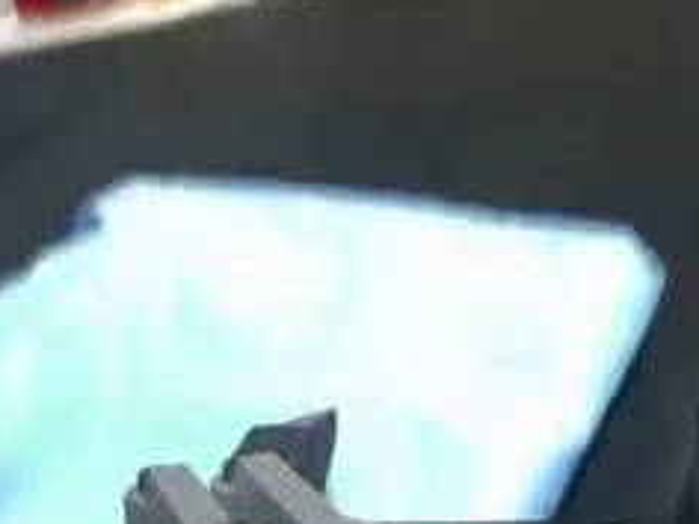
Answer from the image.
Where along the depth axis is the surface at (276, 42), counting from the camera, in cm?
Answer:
69.6 cm.
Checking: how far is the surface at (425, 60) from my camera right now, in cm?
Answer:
That's 56.4 cm.
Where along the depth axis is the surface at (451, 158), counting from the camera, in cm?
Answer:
That's 45.0 cm.
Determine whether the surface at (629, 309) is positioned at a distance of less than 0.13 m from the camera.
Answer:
no
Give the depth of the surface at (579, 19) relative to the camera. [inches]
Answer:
Depth: 20.7 in.
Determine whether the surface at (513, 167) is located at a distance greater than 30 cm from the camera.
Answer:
yes
